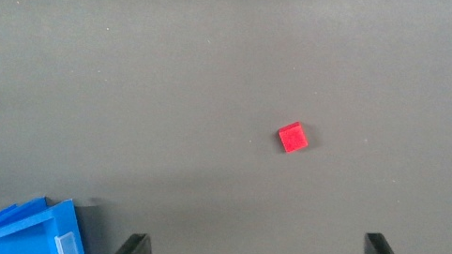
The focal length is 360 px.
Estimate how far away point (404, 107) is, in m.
0.600
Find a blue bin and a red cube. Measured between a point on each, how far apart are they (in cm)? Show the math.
Blue bin: at (26, 246), depth ≈ 61.2 cm
Red cube: at (292, 135), depth ≈ 58.7 cm
Offset in the image plane ≈ 48.9 cm
Depth offset = 61.2 − 58.7 = 2.5 cm
Straight-line distance = √(offset in the image plane² + depth offset²) = √(48.9² + 2.5²) = 49.0 cm
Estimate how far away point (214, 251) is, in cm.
63.7
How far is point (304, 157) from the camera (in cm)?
61.5
